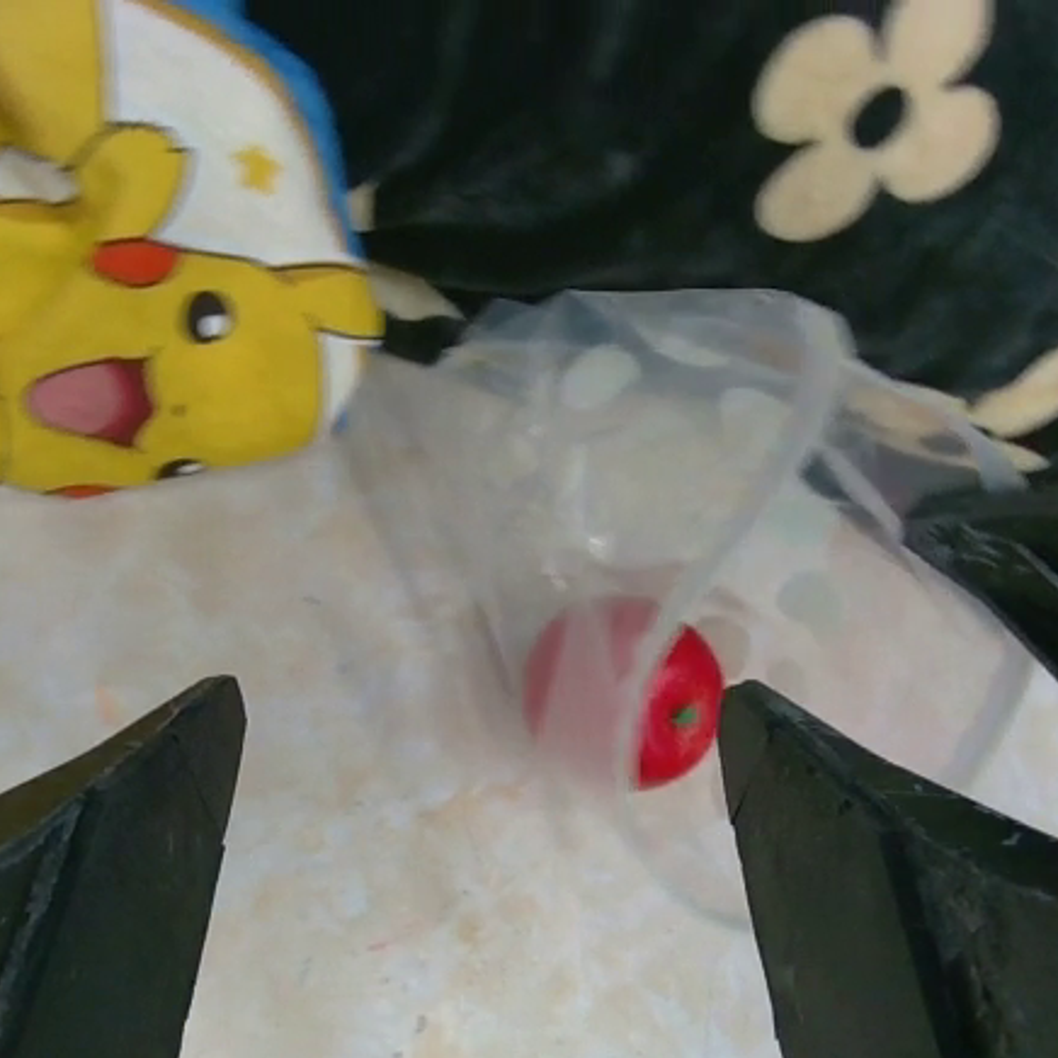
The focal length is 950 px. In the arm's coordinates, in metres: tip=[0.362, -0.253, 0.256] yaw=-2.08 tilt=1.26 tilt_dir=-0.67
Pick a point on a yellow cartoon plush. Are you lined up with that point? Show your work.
Yellow cartoon plush: pixel (110, 285)
Where the gripper would land if lowered vertically: (197, 831)
Offset right in the picture ≈ -0.061 m
Offset up in the picture ≈ 0.153 m
Picture right, in the arm's axes = (cos(yaw), sin(yaw)) = (cos(-2.08), sin(-2.08)) = (-0.487, -0.873)
Picture up, in the arm's axes = (-sin(yaw), cos(yaw)) = (0.873, -0.487)
Move = offset right × picture right + offset up × picture up = -0.061 × (-0.487, -0.873) + 0.153 × (0.873, -0.487) = (0.163, -0.021) m
Target = tip + move = (0.362, -0.253) + (0.163, -0.021) = (0.525, -0.274) m
Distance to move = √(0.163² + (-0.021)²) = 0.164 m
Lined up (within 0.02 m)? 0.164 ≥ 0.02, so no
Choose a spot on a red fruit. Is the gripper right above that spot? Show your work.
Red fruit: pixel (586, 678)
Where the gripper would land if lowered vertically: (197, 831)
Offset right in the picture ≈ 0.130 m
Offset up in the picture ≈ 0.059 m
Picture right, in the arm's axes = (cos(yaw), sin(yaw)) = (cos(-2.08), sin(-2.08)) = (-0.487, -0.873)
Picture up, in the arm's axes = (-sin(yaw), cos(yaw)) = (0.873, -0.487)
Move = offset right × picture right + offset up × picture up = 0.130 × (-0.487, -0.873) + 0.059 × (0.873, -0.487) = (-0.012, -0.142) m
Target = tip + move = (0.362, -0.253) + (-0.012, -0.142) = (0.350, -0.395) m
Distance to move = √((-0.012)² + (-0.142)²) = 0.143 m
Lined up (within 0.02 m)? 0.143 ≥ 0.02, so no
